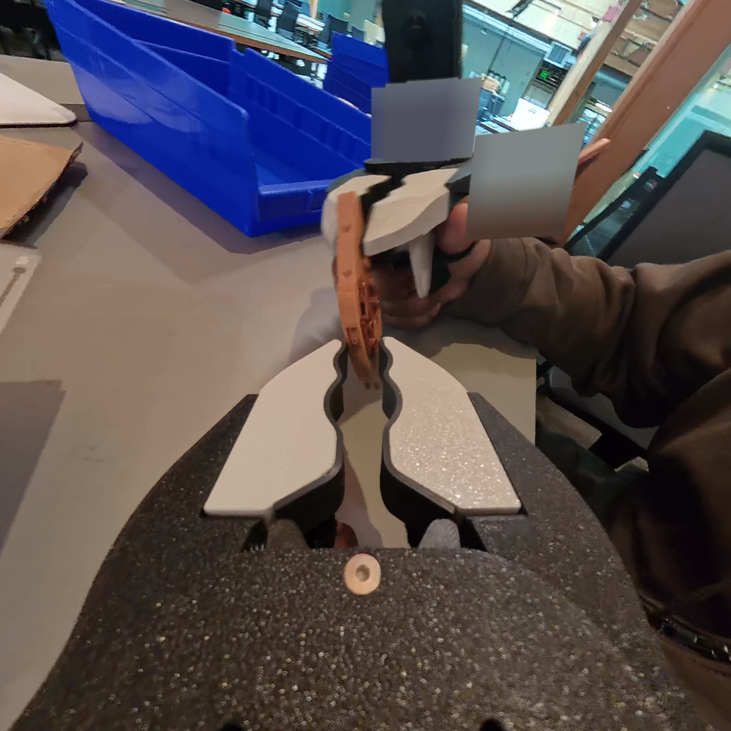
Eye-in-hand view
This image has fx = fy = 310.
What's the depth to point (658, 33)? ~3977 millimetres
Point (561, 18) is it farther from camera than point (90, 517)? Yes
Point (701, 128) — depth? ~3336 millimetres
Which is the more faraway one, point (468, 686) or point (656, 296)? Point (656, 296)
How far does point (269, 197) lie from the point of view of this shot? ~266 millimetres
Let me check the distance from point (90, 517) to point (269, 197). ~253 millimetres
